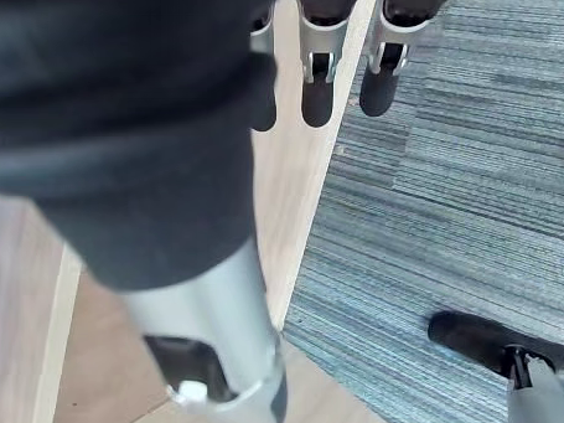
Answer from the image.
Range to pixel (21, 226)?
0.308 m or so.
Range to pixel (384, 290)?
0.629 m or so.
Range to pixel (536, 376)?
0.451 m or so.
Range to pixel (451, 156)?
0.574 m or so.
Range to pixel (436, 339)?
0.583 m or so.
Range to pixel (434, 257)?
0.590 m or so.
